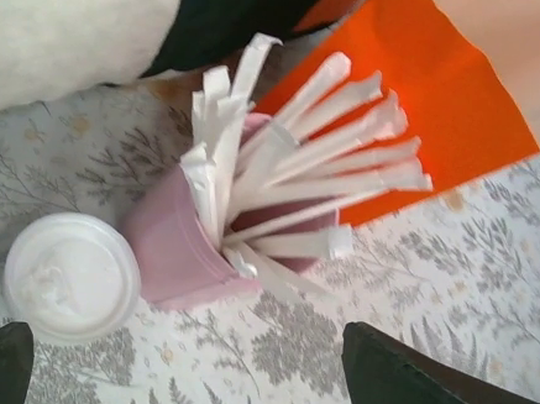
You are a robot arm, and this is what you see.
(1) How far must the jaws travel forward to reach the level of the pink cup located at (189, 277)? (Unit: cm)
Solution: The pink cup located at (189, 277): 13.4cm.
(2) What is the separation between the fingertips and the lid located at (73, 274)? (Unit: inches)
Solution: Approximately 9.3in.
